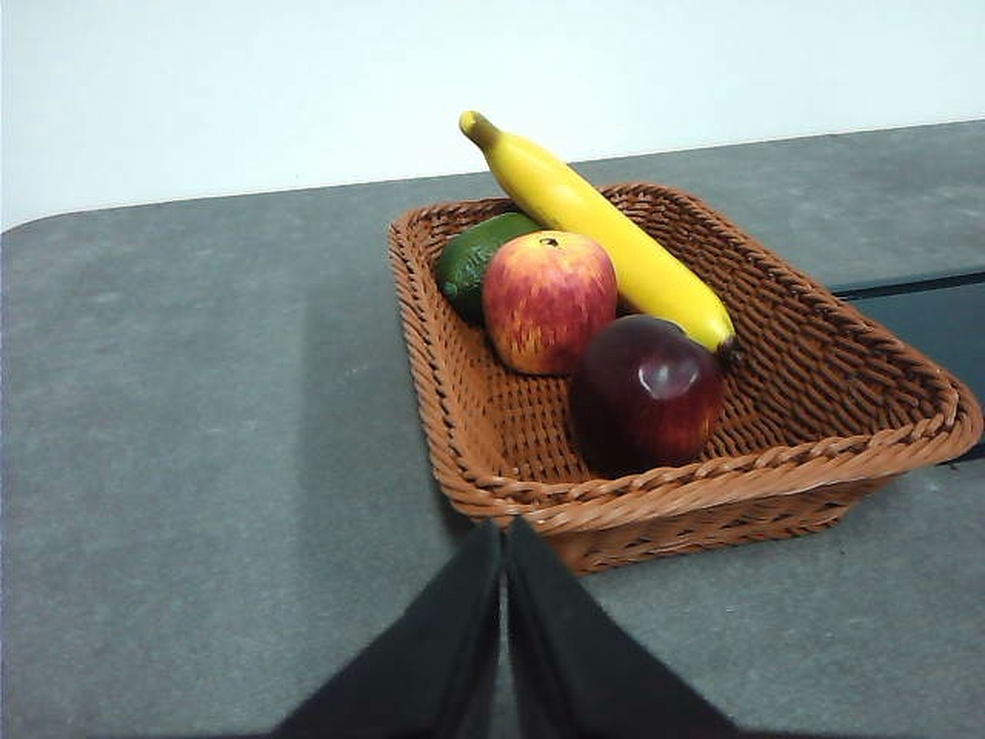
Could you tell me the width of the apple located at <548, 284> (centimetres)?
That'd be about 6.7 cm.

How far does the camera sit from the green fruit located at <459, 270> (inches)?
15.5 in.

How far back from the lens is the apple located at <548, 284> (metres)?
Around 0.332 m.

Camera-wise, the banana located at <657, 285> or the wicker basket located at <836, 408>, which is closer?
The wicker basket, I think.

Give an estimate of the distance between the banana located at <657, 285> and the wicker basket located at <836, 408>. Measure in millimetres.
Straight line: 114 mm.

